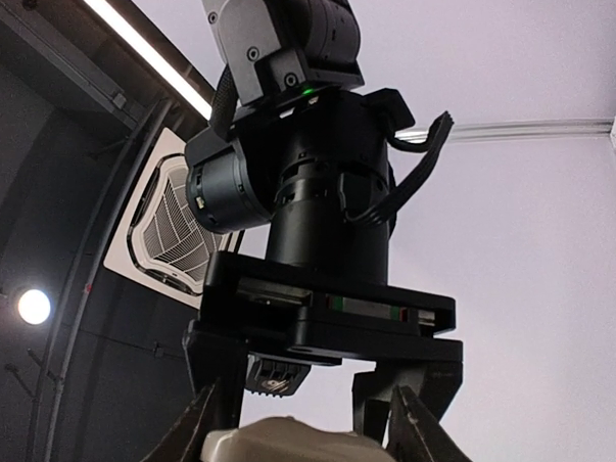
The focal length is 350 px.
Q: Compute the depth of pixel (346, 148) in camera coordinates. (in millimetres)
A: around 152 millimetres
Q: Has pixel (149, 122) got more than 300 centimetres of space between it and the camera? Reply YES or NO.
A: NO
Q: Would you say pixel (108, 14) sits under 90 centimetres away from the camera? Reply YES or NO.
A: NO
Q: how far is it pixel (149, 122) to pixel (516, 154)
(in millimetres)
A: around 2416 millimetres
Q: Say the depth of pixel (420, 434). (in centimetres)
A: around 7 centimetres
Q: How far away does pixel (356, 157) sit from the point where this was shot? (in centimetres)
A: around 15 centimetres
